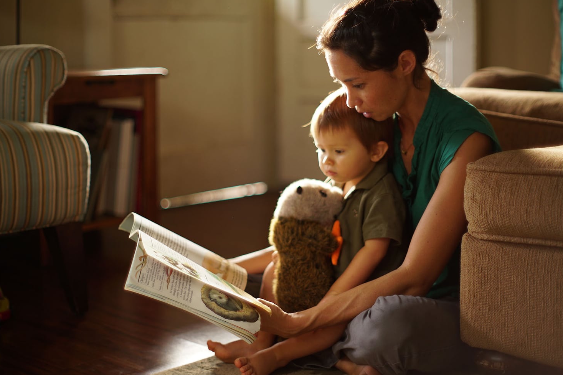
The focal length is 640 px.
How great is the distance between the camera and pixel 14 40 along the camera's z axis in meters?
2.33

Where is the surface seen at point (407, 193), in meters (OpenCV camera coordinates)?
(0.25, 0.01, 1.29)

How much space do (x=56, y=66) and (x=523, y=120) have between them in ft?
3.95

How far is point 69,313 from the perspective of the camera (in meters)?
1.59

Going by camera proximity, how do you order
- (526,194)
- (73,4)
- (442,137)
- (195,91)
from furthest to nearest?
1. (195,91)
2. (73,4)
3. (442,137)
4. (526,194)

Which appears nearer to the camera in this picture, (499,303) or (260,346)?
(499,303)

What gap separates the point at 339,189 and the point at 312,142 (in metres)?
1.77

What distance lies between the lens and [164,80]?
9.17 ft

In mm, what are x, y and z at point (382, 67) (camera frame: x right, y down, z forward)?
(183, -219, 1158)

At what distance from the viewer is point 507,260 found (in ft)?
3.34

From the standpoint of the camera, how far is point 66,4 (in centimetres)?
244

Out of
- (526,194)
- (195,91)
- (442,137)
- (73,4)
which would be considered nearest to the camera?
(526,194)

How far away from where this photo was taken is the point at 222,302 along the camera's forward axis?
3.35ft

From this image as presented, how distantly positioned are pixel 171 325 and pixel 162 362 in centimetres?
22

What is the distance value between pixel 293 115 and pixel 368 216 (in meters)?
1.98

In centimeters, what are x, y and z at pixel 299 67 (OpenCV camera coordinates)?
(9, -59, 311)

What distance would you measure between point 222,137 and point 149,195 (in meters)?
0.89

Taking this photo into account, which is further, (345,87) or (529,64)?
(529,64)

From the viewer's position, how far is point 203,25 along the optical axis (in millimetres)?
2918

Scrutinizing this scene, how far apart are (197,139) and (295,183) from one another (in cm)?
174

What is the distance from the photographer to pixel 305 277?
4.04ft

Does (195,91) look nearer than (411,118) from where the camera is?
No

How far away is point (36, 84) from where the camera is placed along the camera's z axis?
1624mm
